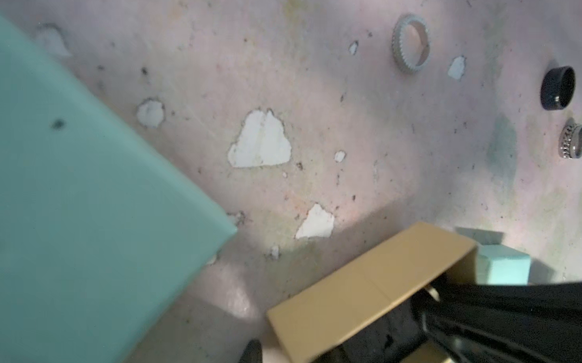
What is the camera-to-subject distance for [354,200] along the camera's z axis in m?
0.10

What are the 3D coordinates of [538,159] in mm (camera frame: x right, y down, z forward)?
(158, -13, 168)

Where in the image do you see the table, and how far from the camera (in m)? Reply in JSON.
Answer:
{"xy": [291, 0], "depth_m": 0.082}

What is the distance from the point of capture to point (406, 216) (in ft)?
0.39

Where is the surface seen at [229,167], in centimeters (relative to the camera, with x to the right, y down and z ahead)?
(-1.9, -0.4, 8.0)

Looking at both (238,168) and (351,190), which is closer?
(238,168)

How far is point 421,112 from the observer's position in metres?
0.11

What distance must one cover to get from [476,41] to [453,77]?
0.02m

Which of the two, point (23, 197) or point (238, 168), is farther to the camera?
point (238, 168)

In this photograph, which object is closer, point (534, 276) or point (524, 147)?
point (524, 147)

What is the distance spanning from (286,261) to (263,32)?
0.07 meters

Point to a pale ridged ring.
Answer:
[410, 43]

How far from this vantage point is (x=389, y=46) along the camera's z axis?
101 millimetres

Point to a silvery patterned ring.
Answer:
[574, 138]

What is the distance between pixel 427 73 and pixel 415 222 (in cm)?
5.9

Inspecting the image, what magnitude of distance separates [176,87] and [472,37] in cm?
12.8

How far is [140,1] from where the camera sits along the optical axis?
0.214ft

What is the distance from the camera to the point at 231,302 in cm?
8.6

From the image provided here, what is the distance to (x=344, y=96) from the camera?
95mm

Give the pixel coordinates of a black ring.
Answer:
[558,87]

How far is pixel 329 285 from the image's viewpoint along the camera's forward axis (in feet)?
0.31
